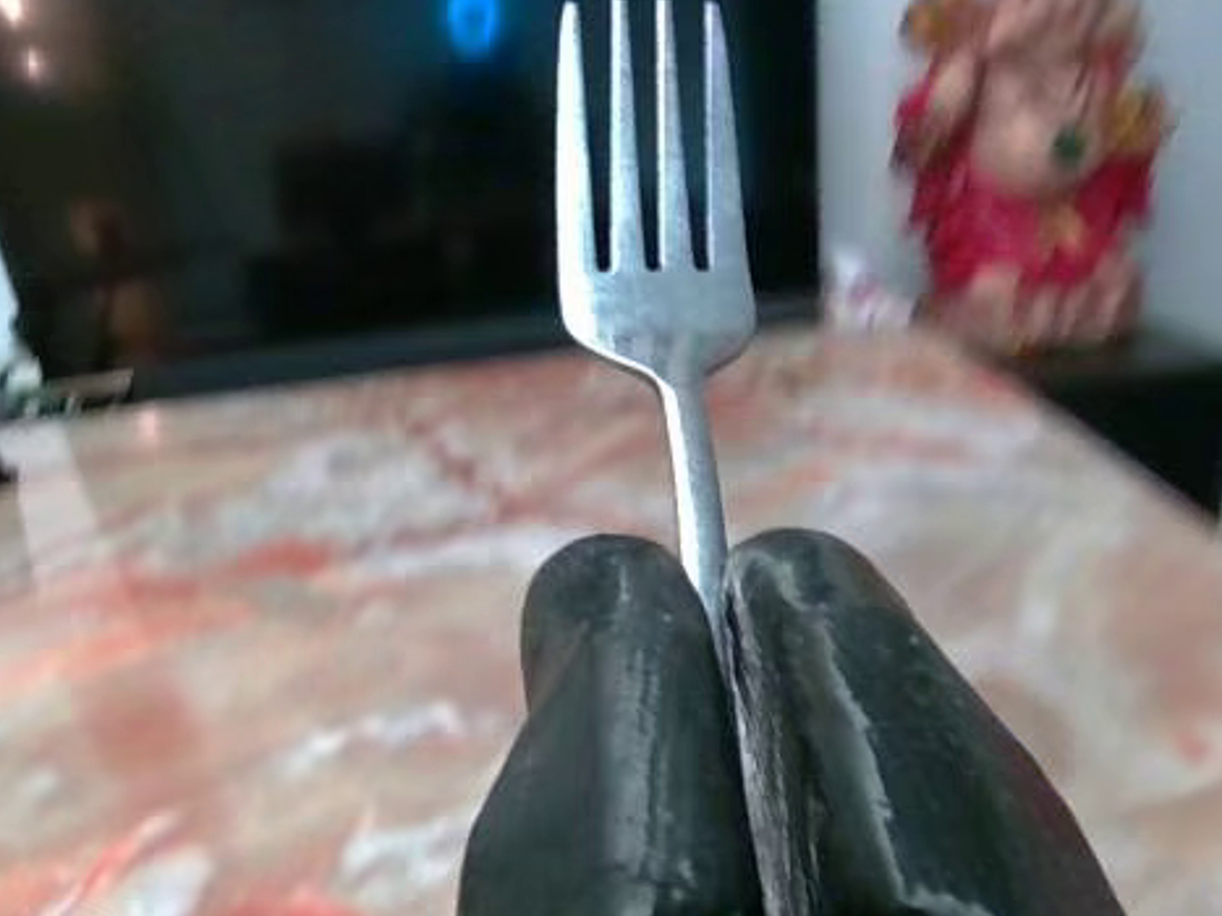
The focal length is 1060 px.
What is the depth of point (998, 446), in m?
0.549
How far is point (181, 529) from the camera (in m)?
0.589
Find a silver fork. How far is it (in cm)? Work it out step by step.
Location: (668, 320)
Endpoints: (562, 321), (752, 300)
Size in pixels = √((752 − 562)² + (321 − 300)²) = 191 px
Physical size ≈ 2.2 cm
Distance from the camera = focal length × physical size ÷ size in pixels = 1060 × 2.2 ÷ 191 = 12.2 cm
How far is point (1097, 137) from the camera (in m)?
1.234
